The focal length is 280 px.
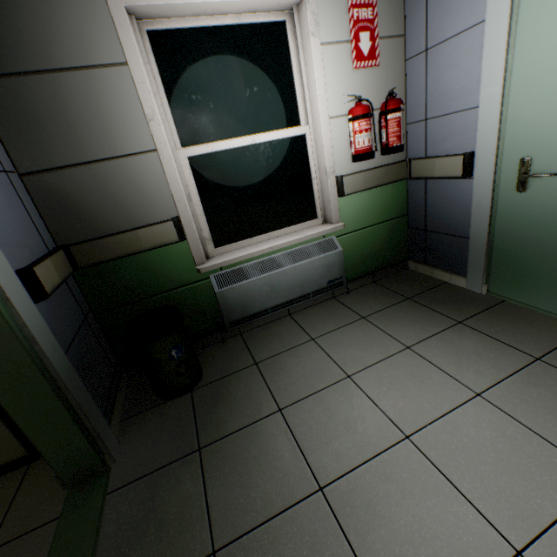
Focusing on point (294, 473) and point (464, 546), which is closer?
point (464, 546)

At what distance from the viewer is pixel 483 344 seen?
187 cm

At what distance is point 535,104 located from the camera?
1.69 metres

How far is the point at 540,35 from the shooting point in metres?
1.58

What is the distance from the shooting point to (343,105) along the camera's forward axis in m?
2.30

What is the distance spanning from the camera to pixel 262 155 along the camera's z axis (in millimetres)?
2301

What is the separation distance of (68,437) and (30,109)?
184 centimetres

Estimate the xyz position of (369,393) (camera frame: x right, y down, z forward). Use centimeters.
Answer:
(55, 70, 169)

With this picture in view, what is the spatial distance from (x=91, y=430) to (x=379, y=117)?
119 inches

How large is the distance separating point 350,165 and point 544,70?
1.27m

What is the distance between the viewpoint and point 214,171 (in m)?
2.21

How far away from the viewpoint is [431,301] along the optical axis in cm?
244

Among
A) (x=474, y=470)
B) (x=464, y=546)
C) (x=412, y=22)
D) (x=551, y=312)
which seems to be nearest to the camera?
(x=464, y=546)

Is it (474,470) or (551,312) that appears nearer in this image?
(474,470)

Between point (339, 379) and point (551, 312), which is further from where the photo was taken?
point (551, 312)

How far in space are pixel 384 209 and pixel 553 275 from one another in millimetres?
1369

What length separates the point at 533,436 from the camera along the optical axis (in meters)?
1.29

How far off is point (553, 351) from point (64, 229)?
321 cm

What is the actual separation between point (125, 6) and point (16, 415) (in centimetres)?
228

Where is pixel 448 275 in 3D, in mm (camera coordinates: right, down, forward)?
(1617, -29, 2646)

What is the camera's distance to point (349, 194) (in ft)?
8.23

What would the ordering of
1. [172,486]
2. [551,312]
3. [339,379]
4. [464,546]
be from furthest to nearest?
[551,312] → [339,379] → [172,486] → [464,546]

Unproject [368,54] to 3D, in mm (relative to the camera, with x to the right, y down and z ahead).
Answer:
(721, -1793, 2229)
